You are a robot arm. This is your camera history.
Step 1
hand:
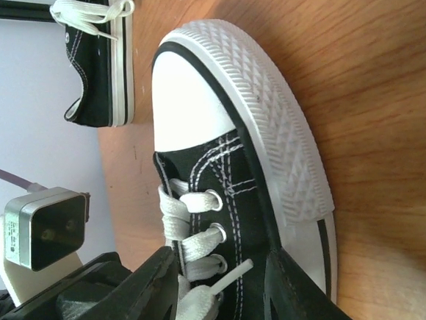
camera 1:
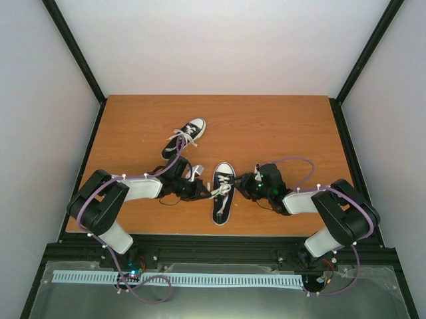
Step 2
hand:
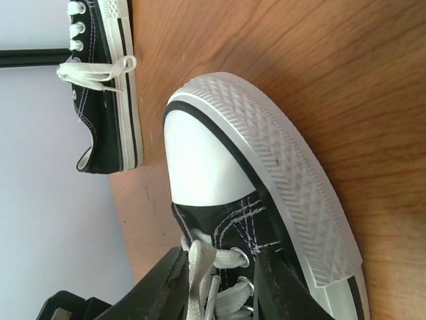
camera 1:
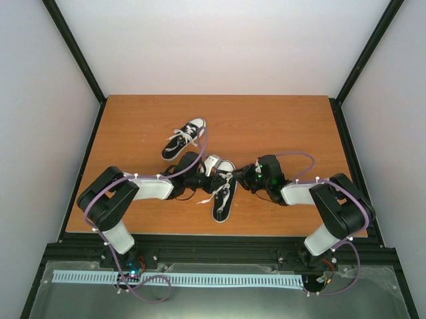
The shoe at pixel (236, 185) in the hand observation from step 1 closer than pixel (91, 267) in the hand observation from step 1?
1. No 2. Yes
2. Yes
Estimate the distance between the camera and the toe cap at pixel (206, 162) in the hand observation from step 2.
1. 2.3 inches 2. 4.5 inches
2. 4.5 inches
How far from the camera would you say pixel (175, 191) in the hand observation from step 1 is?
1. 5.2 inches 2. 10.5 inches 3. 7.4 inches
1. 5.2 inches
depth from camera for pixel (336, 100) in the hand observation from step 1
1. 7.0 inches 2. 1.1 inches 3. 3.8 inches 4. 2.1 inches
3. 3.8 inches
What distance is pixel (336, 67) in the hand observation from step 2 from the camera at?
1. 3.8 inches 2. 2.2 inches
1. 3.8 inches
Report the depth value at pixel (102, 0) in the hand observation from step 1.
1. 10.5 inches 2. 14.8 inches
1. 10.5 inches
